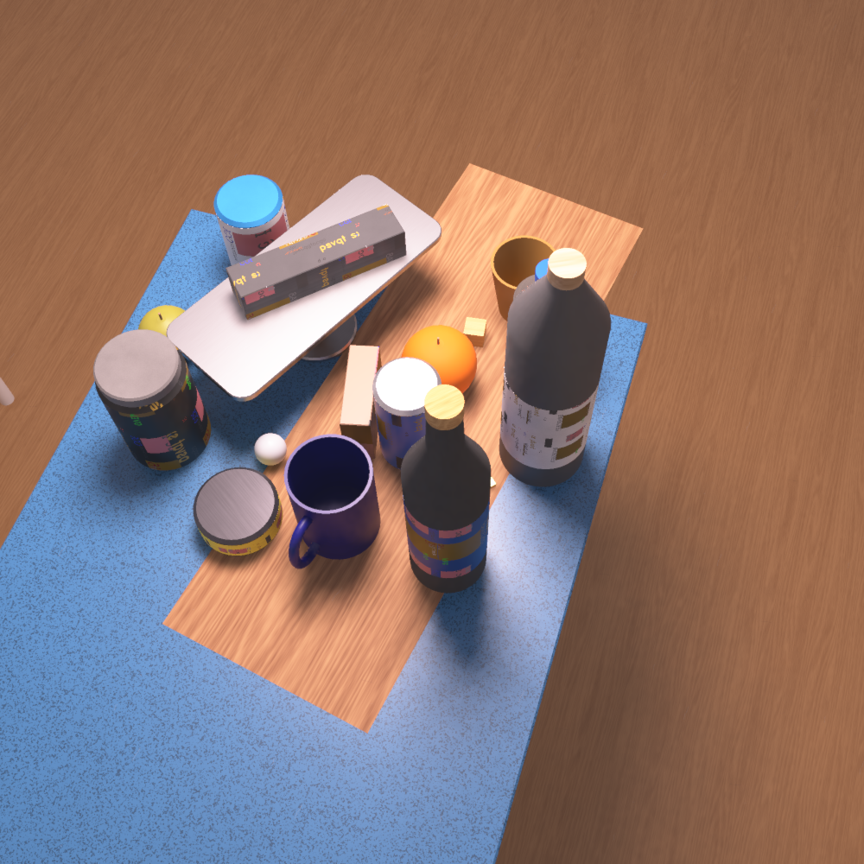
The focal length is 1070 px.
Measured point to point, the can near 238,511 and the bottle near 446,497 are 27.3 centimeters apart.
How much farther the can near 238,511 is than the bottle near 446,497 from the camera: 18.2 centimeters.
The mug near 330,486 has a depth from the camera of 109.4 centimeters.
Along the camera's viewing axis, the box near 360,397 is 106.9 centimeters out.
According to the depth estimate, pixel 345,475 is 107.4 centimeters from the camera.
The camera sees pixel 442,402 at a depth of 79.8 centimeters.
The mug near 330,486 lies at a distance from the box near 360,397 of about 9.9 centimeters.
